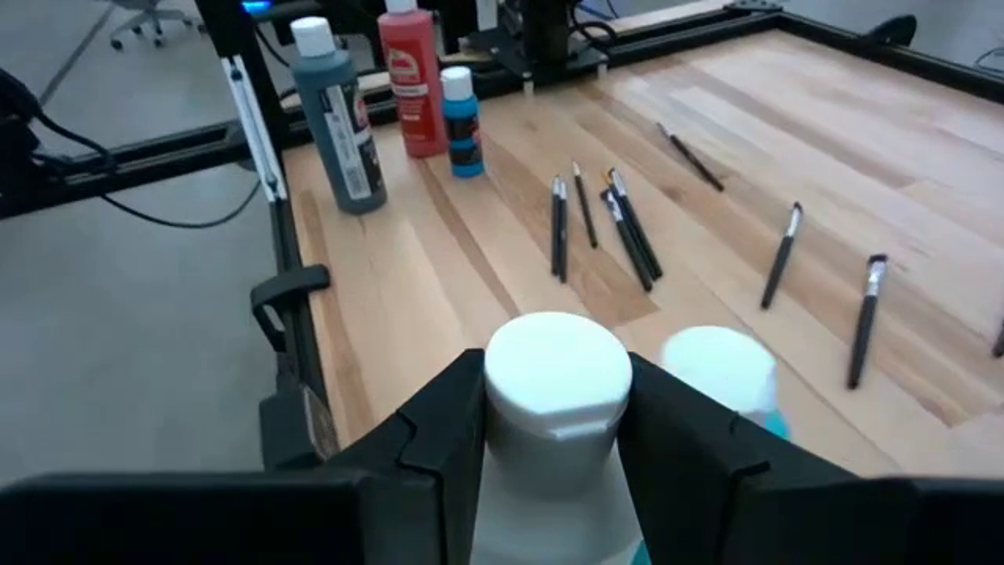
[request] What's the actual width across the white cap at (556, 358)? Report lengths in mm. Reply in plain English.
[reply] The real width of the white cap at (556, 358) is roughly 26 millimetres.
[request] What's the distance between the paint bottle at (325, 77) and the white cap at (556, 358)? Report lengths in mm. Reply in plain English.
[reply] The actual distance between the paint bottle at (325, 77) and the white cap at (556, 358) is close to 373 millimetres.
